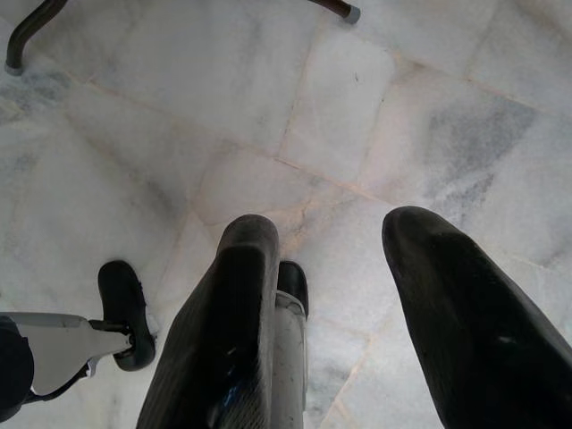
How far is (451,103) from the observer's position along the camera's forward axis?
0.626m

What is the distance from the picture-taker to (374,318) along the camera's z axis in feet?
2.036

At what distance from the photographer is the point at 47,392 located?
1.247 feet

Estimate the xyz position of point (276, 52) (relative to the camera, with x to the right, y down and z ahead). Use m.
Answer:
(-0.017, -0.280, 0.639)

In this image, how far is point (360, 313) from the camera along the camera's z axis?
2.040 ft

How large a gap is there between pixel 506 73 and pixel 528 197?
219 mm

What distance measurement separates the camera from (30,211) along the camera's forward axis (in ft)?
2.141

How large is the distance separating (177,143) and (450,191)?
19.32 inches

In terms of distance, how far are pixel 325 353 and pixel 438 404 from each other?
1.929 ft

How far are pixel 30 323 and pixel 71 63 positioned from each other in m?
0.489

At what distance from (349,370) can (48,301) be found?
21.76 inches

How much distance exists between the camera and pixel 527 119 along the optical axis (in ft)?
2.039

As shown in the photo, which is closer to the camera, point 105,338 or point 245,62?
point 105,338

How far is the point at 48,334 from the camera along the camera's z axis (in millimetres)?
397

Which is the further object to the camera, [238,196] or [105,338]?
[238,196]

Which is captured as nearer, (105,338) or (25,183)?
(105,338)

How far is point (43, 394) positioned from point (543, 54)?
87.7 centimetres

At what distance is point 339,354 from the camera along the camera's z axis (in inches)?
24.49

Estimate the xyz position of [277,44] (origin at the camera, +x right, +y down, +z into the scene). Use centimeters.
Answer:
(-1.6, -29.4, 63.9)

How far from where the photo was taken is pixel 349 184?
2.063 feet

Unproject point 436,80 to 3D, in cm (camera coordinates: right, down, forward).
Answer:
(26.4, -22.5, 62.7)
